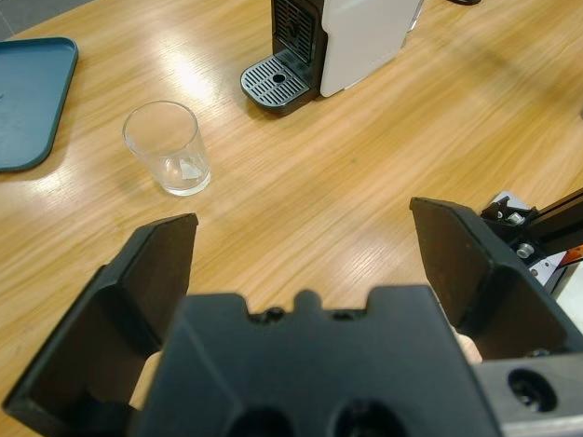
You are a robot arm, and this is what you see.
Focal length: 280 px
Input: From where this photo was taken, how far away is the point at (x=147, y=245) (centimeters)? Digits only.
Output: 8.6
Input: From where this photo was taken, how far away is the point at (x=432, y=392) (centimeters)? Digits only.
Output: 3.9
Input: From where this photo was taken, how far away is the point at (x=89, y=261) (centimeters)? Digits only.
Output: 31.3
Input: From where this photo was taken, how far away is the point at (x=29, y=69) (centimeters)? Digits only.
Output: 42.2
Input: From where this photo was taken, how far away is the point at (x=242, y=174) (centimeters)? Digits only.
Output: 37.1
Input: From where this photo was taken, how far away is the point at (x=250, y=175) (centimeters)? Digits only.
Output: 37.1
